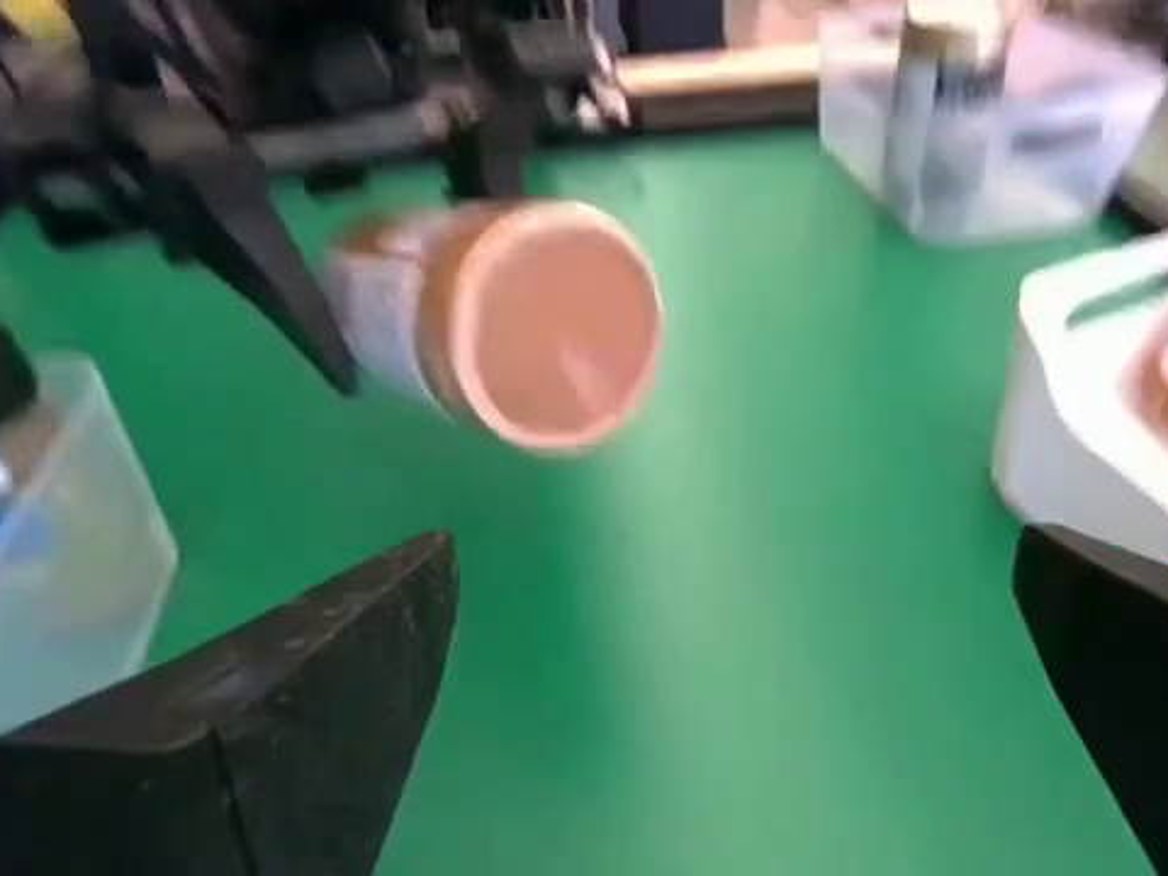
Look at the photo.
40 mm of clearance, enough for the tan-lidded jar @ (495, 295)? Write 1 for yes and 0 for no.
0

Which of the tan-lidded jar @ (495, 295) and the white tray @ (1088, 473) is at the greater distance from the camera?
The white tray.

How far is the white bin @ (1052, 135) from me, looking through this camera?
439 mm.

